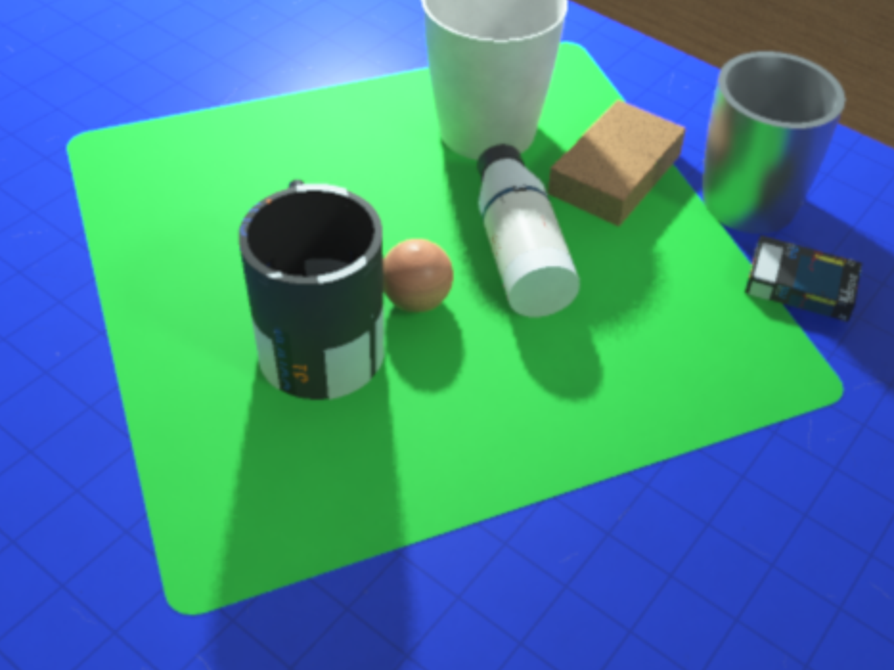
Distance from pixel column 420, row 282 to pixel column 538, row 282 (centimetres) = 6.8
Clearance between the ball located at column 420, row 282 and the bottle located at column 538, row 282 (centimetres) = 2.8
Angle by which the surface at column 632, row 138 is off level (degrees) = 0
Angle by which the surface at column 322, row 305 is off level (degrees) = 89
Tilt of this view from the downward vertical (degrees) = 41
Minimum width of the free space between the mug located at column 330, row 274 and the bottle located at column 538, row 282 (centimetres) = 7.3
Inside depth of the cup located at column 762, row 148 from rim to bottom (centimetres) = 8.7
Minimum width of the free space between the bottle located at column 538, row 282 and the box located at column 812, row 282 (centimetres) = 10.7
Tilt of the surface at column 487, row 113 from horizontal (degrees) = 82
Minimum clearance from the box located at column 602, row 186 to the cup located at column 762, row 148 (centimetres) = 2.4
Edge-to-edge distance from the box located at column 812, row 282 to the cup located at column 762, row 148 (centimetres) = 1.5
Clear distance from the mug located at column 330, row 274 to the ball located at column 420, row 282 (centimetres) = 0.9
